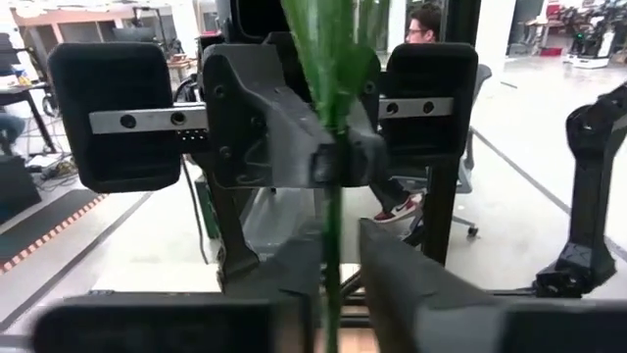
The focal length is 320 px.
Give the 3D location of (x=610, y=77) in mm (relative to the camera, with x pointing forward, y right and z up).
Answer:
(4992, 4690, 1605)

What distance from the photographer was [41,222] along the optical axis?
2.64m

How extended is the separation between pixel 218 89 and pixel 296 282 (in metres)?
0.09

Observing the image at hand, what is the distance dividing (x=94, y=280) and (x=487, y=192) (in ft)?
10.08

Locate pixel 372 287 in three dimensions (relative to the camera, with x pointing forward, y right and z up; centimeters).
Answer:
(8.4, 1.5, -2.9)

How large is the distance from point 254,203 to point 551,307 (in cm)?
262.8

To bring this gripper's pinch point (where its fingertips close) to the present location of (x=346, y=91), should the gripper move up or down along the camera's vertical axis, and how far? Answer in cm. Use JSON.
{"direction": "up", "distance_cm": 4.5}

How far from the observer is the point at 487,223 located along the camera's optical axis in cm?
237.8

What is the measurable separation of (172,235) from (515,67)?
19.669 feet

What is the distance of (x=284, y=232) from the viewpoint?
2203 millimetres

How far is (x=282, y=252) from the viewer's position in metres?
0.08

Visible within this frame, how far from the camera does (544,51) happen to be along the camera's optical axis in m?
5.18

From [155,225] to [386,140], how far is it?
2746 mm

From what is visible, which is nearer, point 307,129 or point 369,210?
point 307,129

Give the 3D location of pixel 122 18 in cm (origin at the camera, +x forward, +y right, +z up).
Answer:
(401.9, -246.6, 206.0)

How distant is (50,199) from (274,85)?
3.84m

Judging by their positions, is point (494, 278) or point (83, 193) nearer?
point (494, 278)

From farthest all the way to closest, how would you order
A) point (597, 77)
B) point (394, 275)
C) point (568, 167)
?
1. point (597, 77)
2. point (568, 167)
3. point (394, 275)

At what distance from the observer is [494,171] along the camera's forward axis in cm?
314.0

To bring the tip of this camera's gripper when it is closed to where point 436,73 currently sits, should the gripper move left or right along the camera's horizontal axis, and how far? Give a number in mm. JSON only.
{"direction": "right", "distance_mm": 50}

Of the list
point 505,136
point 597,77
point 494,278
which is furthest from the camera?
point 597,77

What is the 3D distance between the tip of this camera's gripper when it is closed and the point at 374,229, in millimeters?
17

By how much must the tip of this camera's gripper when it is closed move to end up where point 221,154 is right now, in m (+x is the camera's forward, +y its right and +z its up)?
(0.022, -0.049, 0.029)

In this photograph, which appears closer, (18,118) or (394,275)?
(394,275)

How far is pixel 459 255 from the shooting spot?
2.07m

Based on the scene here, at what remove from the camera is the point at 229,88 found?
0.12 m

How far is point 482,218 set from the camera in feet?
7.99
